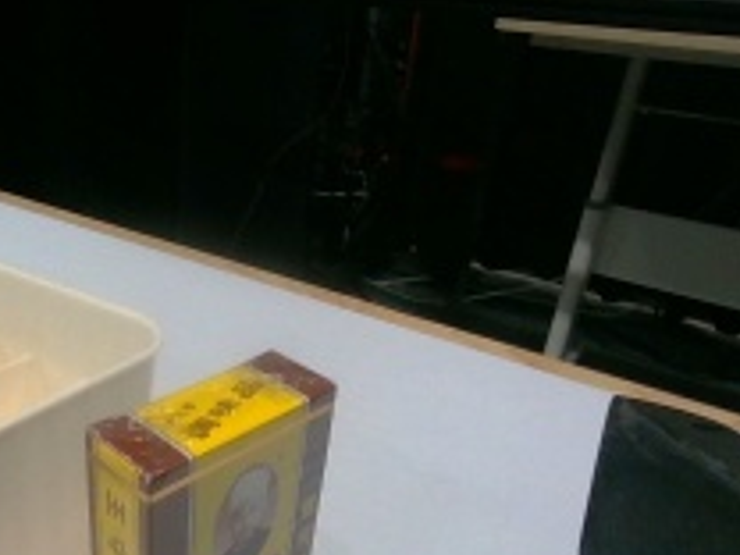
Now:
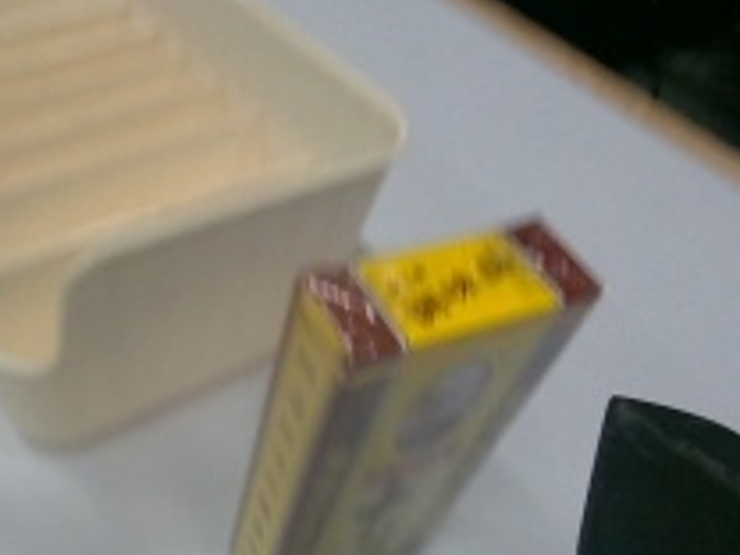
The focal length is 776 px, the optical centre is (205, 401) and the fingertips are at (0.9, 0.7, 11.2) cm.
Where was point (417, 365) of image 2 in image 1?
[204, 469]
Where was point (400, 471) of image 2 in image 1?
out of view
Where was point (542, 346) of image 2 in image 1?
[309, 444]
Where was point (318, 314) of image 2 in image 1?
[112, 455]
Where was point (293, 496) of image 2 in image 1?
out of view
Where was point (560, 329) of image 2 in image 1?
[318, 426]
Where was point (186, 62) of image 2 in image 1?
out of view
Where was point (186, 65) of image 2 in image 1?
out of view
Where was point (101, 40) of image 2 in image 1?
out of view
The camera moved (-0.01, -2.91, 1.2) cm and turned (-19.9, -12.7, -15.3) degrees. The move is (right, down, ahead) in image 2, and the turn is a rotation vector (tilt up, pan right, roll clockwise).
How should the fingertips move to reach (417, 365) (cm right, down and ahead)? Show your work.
In image 1: (204, 469)
Lens distortion: small
Corrected for the turn = (204, 469) rotated by (19.9, 12.7, 15.3) degrees = (400, 217)
Parallax in y = 217 − 365 = -148 px
Pixels from centre = 217 − 401 = -184 px
Depth = (focal length × move down − pixels from centre × move ahead) / parallax = (776 × (-2.91) − (-184) × 1.2) / (-148) = (-2258.16 − (-220.8)) / (-148) = -2037.36 / (-148) = 13.8 cm
Right of the camera = (x − centre x) × depth / focal length = (417 − 205) × 13.8 / 776 = 3.8 cm
Down from the camera = (y − centre y) × depth / focal length = (365 − 401) × 13.8 / 776 = -0.6 cm
From the fingertips = (right, down, depth) − fingertips = (3.8, -0.6, 13.8) − (0.9, 0.7, 11.2) = (2.9, -1.3, 2.6) cm
Between the fingers? no
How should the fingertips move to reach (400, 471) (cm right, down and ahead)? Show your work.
In image 1: out of view, so can't triangulate
Depth ≈ 18.5 cm
Right of the camera = (x − centre x) × depth / focal length = (400 − 205) × 18.5 / 776 = 4.6 cm
Down from the camera = (y − centre y) × depth / focal length = (471 − 401) × 18.5 / 776 = 1.7 cm
From the fingertips = (right, down, depth) − fingertips = (4.6, 1.7, 18.5) − (0.9, 0.7, 11.2) = (3.7, 1.0, 7.3) cm
Between the fingers? no
